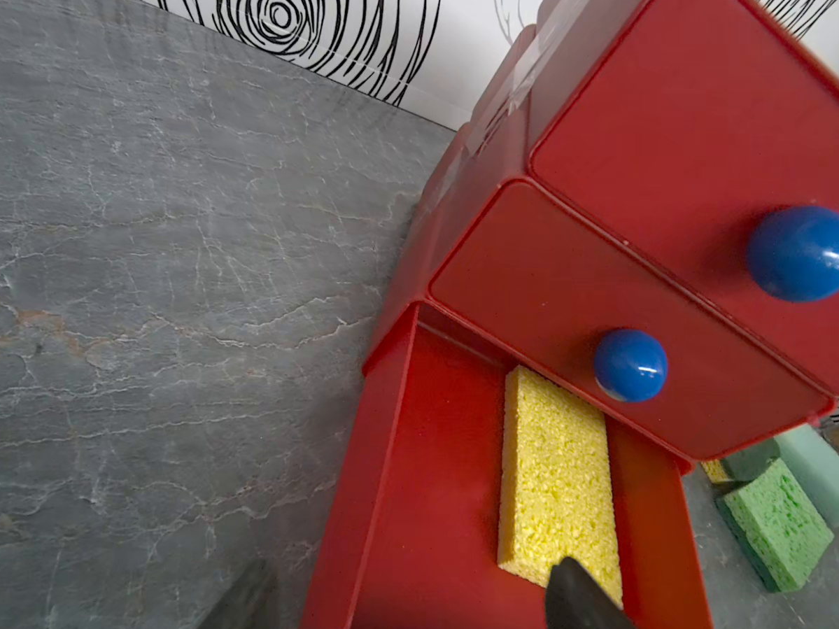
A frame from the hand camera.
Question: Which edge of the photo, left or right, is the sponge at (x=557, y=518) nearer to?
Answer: Right

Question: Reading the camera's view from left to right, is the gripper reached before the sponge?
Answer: Yes

